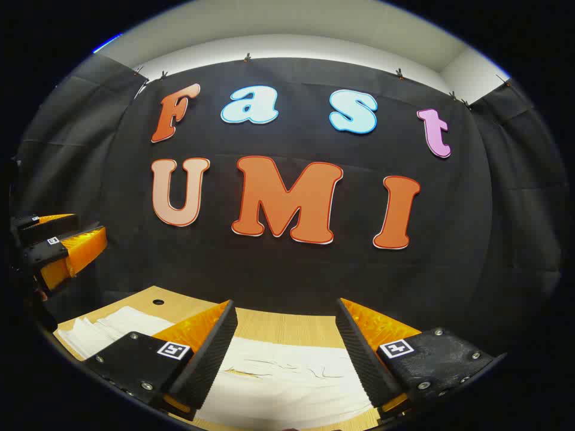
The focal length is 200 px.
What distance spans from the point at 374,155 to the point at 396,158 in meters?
0.09

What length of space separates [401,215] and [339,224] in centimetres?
25.1

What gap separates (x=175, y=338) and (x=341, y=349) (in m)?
0.57

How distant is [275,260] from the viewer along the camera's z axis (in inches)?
25.62

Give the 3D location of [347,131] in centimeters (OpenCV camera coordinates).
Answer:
(21.3, -33.7, 59.5)

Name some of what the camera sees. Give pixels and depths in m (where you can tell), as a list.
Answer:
- table [282,327]: 0.577 m
- trousers [288,376]

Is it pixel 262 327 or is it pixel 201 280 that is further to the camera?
pixel 201 280

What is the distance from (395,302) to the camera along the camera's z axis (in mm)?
688

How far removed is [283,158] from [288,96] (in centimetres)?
28.6

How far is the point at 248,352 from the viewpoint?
39.7 centimetres

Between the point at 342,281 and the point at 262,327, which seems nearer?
the point at 262,327

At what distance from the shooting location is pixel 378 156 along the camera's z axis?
0.60 meters

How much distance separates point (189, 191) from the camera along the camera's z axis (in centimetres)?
61.3

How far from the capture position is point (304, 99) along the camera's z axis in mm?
583

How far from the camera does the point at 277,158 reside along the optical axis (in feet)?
1.96

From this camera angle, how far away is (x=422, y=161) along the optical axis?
0.60 meters

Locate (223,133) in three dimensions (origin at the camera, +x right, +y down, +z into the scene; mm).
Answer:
(-224, -330, 598)
